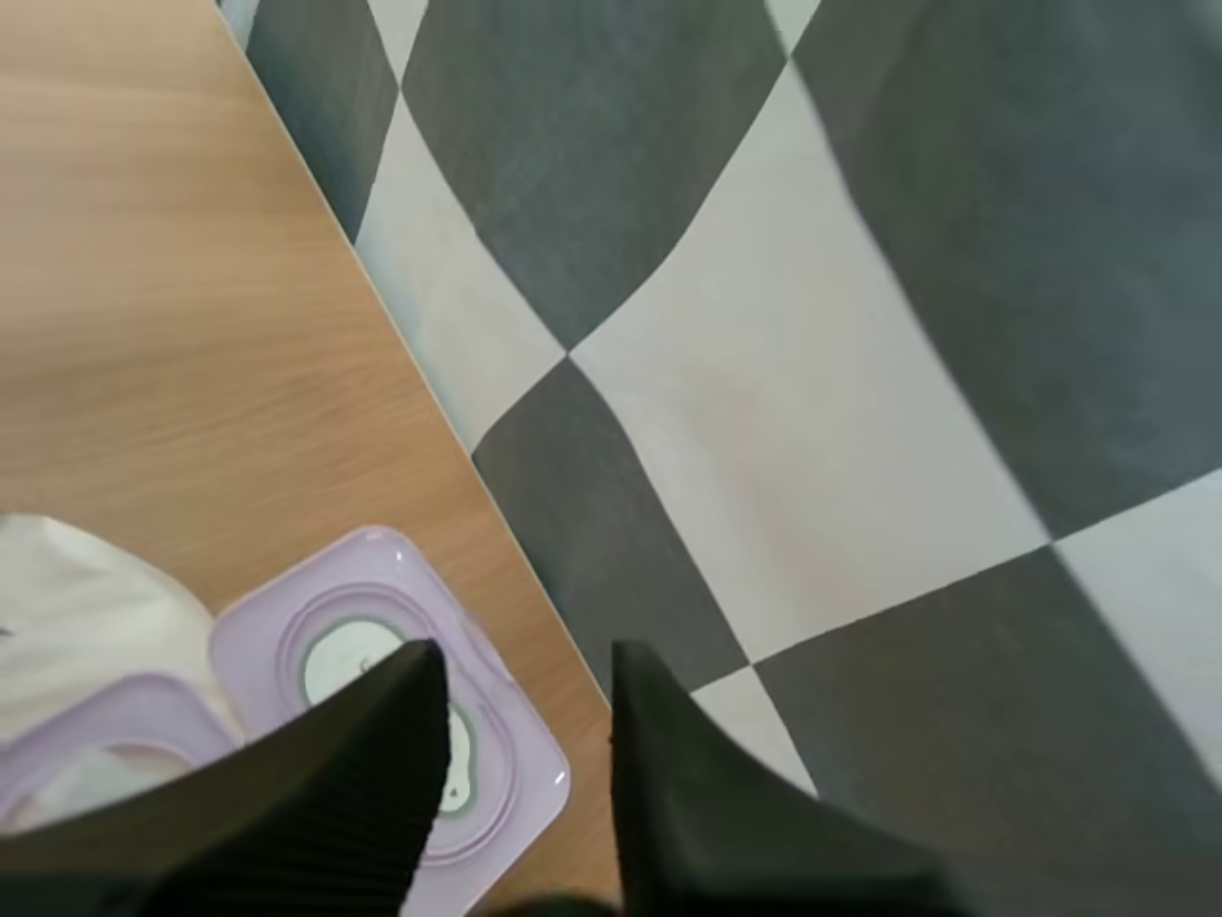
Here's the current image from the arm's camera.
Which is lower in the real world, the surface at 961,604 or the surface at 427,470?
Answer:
the surface at 427,470
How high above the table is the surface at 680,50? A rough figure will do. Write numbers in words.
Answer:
twenty-one centimetres
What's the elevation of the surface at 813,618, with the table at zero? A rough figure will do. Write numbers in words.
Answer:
thirteen centimetres
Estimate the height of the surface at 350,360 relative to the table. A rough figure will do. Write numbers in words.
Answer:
zero centimetres
